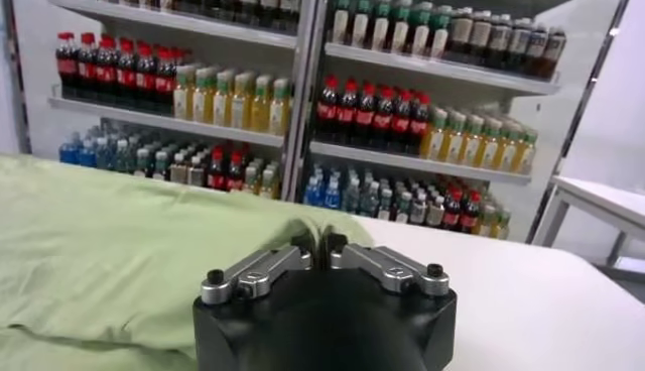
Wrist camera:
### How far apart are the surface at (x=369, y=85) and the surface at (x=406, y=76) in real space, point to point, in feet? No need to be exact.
1 foot

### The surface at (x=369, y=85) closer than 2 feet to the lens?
No.

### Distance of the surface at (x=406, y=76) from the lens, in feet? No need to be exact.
That's 5 feet.

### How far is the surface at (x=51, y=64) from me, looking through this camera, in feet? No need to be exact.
Somewhere near 4 feet.

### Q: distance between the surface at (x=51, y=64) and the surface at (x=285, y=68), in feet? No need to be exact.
Around 3 feet.

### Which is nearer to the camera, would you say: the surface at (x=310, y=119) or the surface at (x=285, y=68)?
The surface at (x=310, y=119) is in front.

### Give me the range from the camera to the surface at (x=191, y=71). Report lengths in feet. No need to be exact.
It's 4 feet away.

